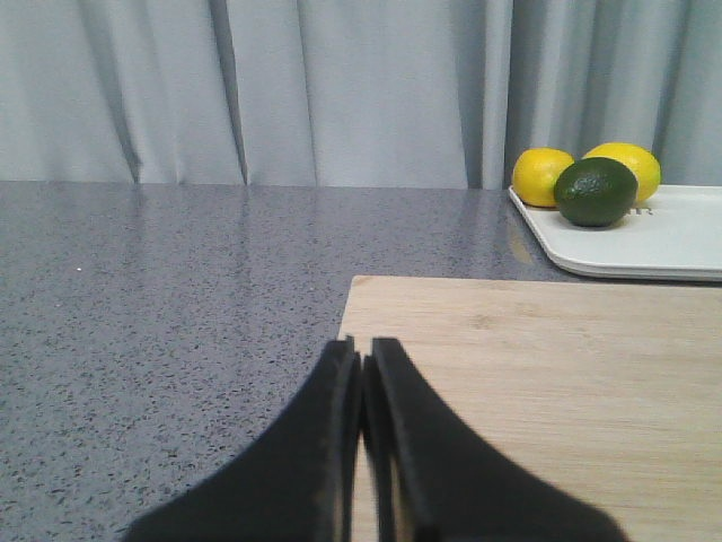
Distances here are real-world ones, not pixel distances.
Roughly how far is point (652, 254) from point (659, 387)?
23.4cm

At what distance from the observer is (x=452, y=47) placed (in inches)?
25.27

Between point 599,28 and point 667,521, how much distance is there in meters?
0.63

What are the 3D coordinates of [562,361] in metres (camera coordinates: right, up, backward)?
(0.102, -0.059, -0.282)

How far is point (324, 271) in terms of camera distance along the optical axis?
435mm

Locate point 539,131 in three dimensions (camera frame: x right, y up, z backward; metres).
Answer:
(0.220, 0.141, -0.687)

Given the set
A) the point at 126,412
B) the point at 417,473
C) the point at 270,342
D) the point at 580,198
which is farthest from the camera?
the point at 580,198

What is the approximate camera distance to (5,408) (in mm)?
271

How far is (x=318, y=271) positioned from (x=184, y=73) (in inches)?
14.13

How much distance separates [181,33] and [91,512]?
56.0cm

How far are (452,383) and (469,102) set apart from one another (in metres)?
0.48

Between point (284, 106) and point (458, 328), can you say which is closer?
point (458, 328)

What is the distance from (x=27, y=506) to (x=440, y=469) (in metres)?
0.21

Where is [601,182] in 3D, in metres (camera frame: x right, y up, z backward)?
(0.216, 0.057, -0.501)

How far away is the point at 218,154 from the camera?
2.268 feet

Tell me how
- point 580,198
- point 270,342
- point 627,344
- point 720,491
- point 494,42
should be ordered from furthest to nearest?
1. point 494,42
2. point 580,198
3. point 270,342
4. point 627,344
5. point 720,491

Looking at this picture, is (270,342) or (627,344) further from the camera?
(270,342)

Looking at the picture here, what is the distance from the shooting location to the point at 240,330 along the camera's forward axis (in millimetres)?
345

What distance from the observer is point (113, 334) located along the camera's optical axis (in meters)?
0.34

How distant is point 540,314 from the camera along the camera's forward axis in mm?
330

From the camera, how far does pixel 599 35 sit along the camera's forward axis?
2.231ft

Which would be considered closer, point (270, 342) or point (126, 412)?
point (126, 412)

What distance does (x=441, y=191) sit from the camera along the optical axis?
2.231 feet
